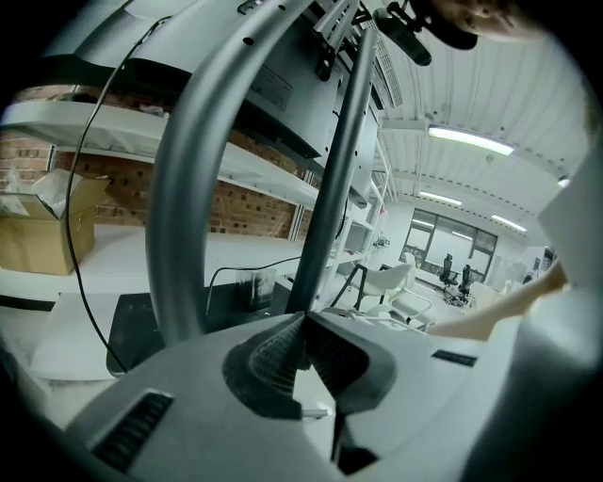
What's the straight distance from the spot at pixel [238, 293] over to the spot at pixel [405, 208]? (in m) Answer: 5.44 meters
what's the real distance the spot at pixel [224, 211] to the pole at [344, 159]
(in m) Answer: 1.02 meters
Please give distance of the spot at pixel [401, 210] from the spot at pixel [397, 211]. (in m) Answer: 0.16 meters
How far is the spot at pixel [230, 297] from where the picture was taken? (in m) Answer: 0.35 meters
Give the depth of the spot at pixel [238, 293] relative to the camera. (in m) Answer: 0.35 meters
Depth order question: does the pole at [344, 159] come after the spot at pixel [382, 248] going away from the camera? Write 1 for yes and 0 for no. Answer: 0
